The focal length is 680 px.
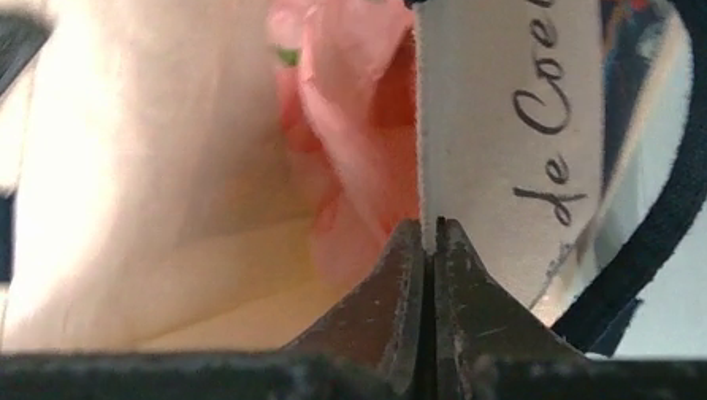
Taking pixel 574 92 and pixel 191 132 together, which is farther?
pixel 191 132

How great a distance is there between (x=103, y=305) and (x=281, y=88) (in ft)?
0.389

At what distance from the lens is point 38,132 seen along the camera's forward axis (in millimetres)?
260

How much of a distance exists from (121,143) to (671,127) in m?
0.253

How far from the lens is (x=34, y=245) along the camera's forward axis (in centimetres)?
27.4

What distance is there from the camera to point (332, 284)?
34.4cm

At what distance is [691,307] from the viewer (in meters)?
0.330

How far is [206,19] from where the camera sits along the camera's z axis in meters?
0.281

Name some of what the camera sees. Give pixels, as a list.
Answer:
- navy handle [696, 121]

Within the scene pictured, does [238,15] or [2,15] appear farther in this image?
[238,15]

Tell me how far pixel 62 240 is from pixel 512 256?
0.625 ft

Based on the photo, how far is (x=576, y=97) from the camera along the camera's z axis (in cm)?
16.5

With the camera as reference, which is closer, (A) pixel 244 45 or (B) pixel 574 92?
(B) pixel 574 92

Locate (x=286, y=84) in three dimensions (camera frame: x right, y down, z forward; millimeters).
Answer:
(-30, -53, 317)

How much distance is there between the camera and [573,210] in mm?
169

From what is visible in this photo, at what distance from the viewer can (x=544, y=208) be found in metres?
0.164

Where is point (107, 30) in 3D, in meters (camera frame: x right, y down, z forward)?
(-0.090, -0.062, 0.259)

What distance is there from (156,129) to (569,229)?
182 mm
